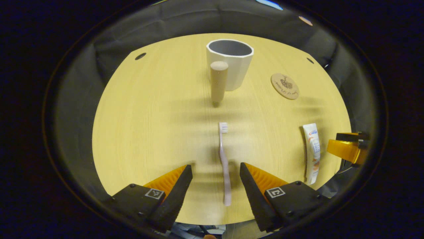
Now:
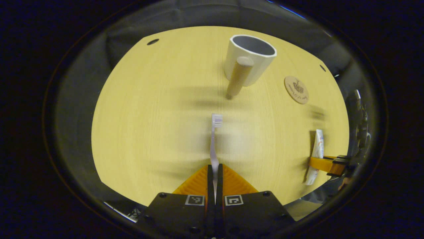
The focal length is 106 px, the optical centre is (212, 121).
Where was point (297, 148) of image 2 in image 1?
[294, 145]
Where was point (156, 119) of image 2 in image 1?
[149, 131]
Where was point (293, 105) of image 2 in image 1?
[283, 101]
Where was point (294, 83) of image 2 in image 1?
[281, 79]
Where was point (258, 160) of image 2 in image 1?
[254, 161]
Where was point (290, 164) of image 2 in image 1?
[289, 162]
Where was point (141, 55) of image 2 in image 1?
[131, 71]
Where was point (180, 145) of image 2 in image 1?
[174, 154]
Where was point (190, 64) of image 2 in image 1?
[176, 75]
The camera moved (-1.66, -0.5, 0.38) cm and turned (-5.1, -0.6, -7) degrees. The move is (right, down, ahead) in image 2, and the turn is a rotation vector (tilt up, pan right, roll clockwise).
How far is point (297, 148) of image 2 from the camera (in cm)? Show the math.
Same point in image 1: (294, 145)
Lens distortion: too large to triangulate
Depth ≈ 16.1 cm
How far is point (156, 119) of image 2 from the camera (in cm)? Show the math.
Same point in image 1: (149, 131)
Lens distortion: too large to triangulate
Depth ≈ 18.3 cm
